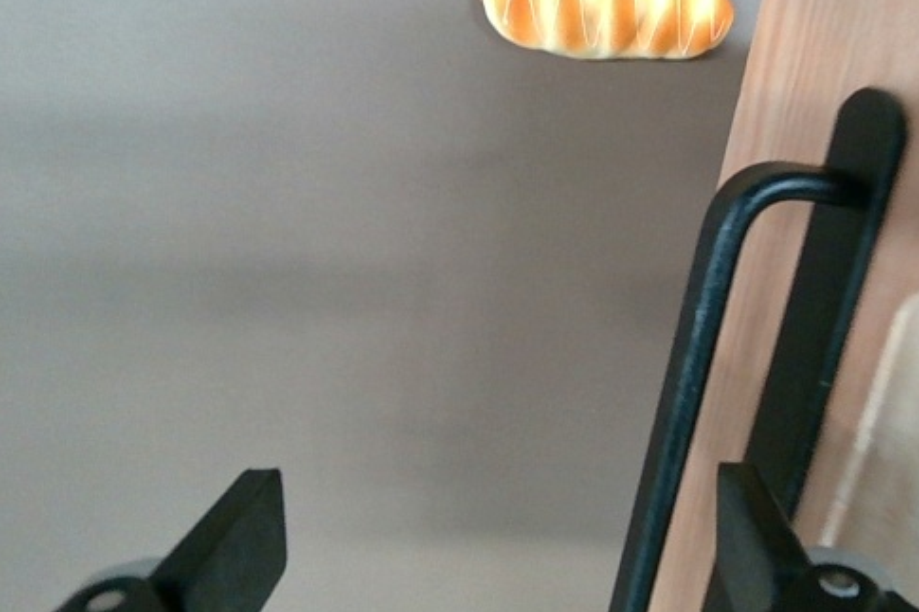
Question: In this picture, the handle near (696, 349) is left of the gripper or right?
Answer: right

